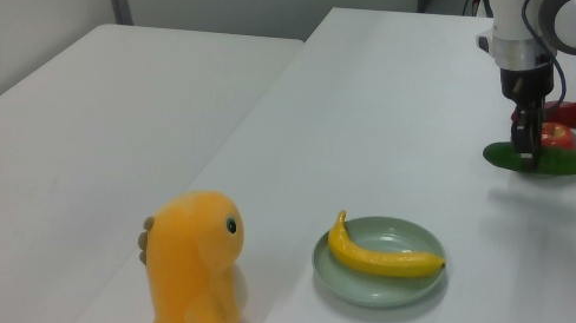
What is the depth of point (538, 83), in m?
1.05
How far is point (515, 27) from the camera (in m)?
1.00
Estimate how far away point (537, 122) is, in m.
1.09
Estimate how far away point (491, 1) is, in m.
1.01
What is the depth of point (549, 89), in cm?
106.2
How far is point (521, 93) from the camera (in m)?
1.06
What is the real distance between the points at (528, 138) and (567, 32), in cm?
21.8
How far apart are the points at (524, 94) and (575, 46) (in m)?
0.17
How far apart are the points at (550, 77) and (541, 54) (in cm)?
5.4
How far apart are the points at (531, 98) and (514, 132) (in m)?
0.06
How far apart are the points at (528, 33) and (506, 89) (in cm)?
10.2
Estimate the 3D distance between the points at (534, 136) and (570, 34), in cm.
24.3
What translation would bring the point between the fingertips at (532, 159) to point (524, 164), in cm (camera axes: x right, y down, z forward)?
-2.3, 0.9, -2.9
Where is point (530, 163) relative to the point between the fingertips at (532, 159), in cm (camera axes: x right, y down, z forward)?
-1.5, 0.8, -3.4
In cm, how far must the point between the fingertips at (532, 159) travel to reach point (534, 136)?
7.1
